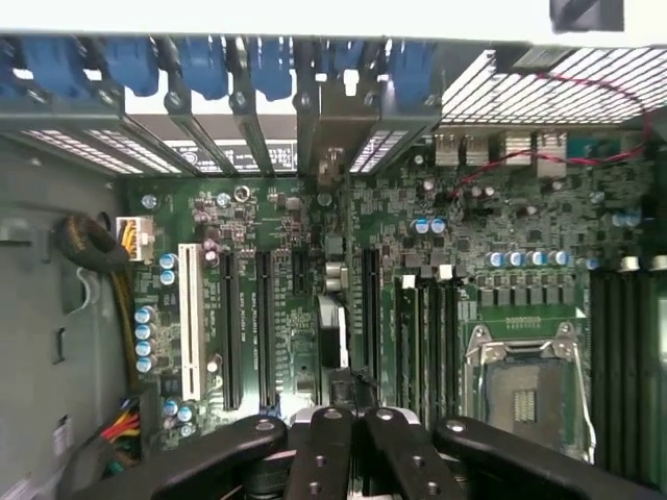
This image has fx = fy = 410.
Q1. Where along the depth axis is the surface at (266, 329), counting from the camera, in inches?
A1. Maybe 9.4 in.

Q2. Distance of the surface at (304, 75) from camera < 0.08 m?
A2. no

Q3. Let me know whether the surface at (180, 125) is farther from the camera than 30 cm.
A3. no

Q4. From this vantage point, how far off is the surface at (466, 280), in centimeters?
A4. About 24.8 cm from the camera.

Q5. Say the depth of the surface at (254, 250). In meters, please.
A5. Roughly 0.238 m from the viewpoint.

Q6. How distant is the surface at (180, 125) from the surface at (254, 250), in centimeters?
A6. About 10.7 cm apart.

